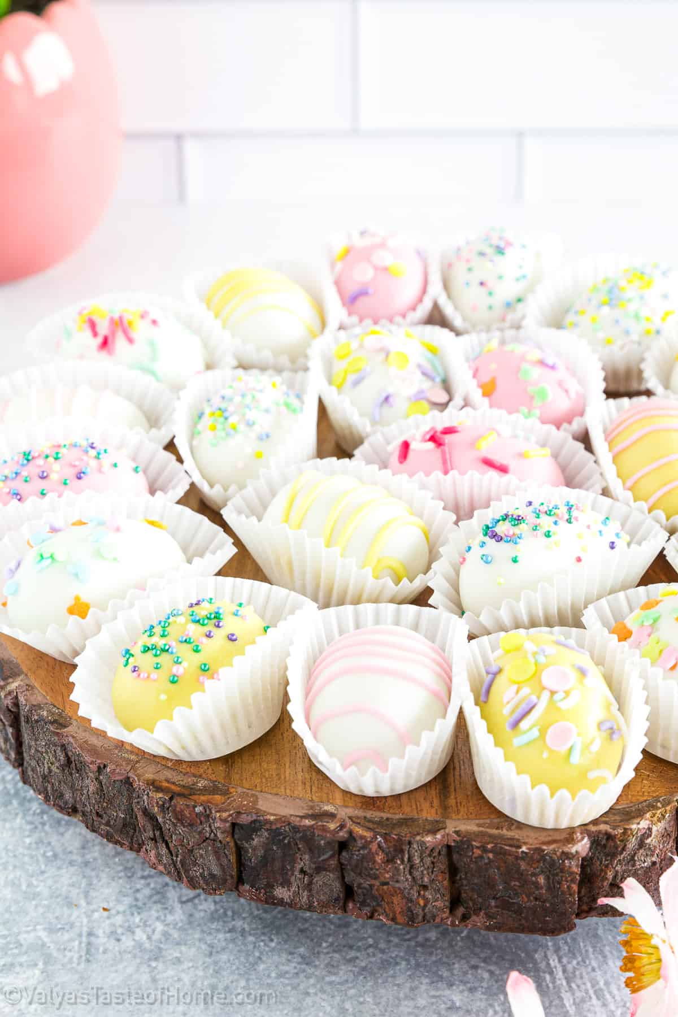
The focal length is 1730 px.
> Not the length, the width: how wide is the truffle with sprinkles at (x=552, y=713)? Reply in plain English.
In reality, the truffle with sprinkles at (x=552, y=713) is 2.6 centimeters wide.
> The easter egg truffle at (x=474, y=453) or the white paper cupcake liner at (x=492, y=482) bigger? Reply in plain English.
By real-world size, the winner out of the easter egg truffle at (x=474, y=453) and the white paper cupcake liner at (x=492, y=482) is the white paper cupcake liner.
> distance camera the easter egg truffle at (x=474, y=453)
Reply in plain English.
In camera coordinates, the easter egg truffle at (x=474, y=453) has a depth of 44.2 centimeters.
